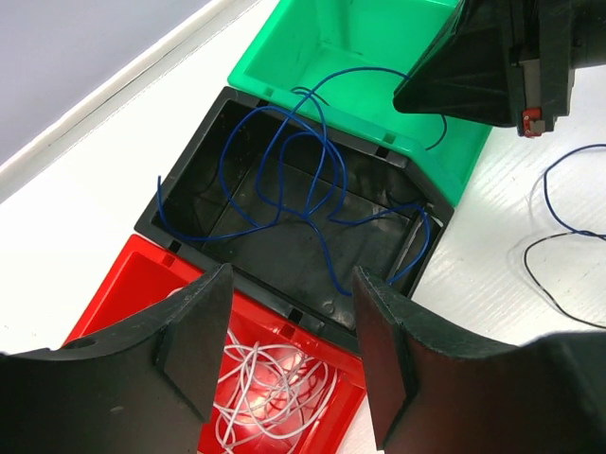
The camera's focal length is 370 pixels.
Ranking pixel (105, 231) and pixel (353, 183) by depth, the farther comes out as pixel (105, 231).
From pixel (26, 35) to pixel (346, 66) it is 27.6 cm.
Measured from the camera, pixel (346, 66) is 33.0 cm away.
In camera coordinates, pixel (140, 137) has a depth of 35.9 cm.
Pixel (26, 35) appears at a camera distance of 31.5 cm.
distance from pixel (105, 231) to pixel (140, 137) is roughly 9.7 cm
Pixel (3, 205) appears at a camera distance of 36.4 cm.
